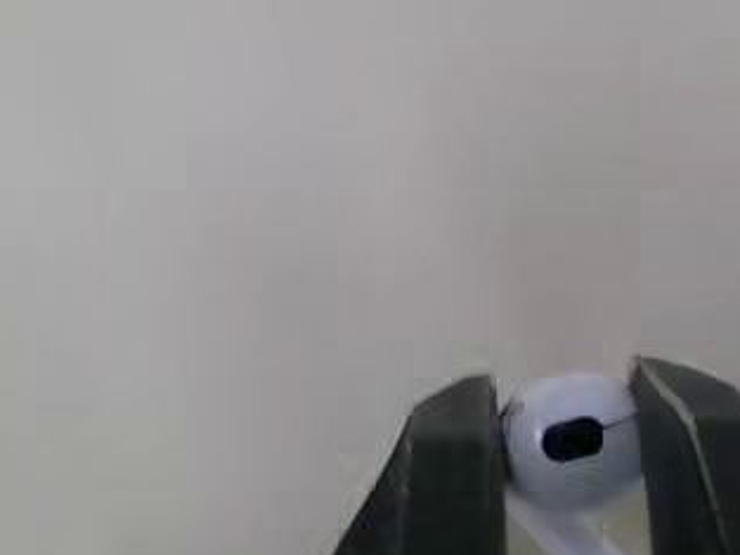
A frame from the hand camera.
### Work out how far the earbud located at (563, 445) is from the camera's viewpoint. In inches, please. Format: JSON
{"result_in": 3.6}

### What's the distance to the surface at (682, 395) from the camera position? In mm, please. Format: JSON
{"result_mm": 80}

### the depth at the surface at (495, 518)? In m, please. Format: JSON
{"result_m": 0.070}

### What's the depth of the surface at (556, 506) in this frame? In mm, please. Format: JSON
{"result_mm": 94}

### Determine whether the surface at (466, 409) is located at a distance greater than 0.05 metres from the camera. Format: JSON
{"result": true}

